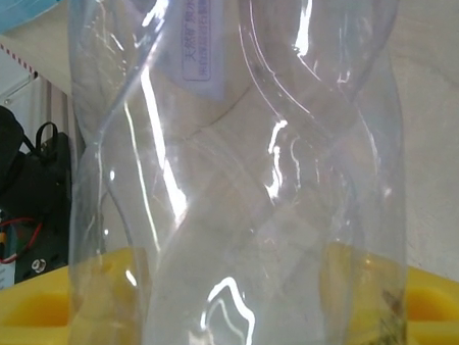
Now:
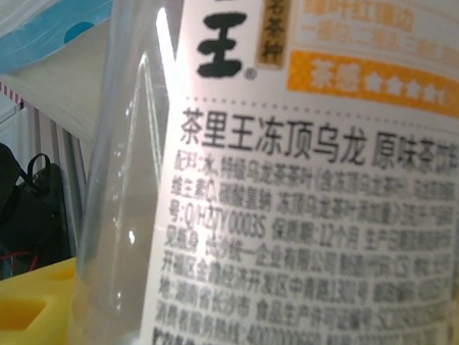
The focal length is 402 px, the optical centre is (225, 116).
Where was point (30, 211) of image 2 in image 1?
[33, 178]
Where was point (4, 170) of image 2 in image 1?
[7, 131]
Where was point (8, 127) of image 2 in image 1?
[21, 96]
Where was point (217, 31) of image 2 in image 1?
moved
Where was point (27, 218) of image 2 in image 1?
[29, 185]
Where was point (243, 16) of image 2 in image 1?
moved
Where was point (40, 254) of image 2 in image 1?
[43, 222]
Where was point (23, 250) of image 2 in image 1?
[27, 217]
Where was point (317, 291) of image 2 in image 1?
moved
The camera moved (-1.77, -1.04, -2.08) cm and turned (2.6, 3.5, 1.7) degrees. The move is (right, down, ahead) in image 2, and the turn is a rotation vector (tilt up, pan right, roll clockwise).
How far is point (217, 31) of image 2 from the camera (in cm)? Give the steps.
Match in image 1: it moved, so can't triangulate
Estimated depth ≈ 5.3 cm
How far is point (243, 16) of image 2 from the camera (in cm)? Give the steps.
Match in image 1: it moved, so can't triangulate
Estimated depth ≈ 5.2 cm
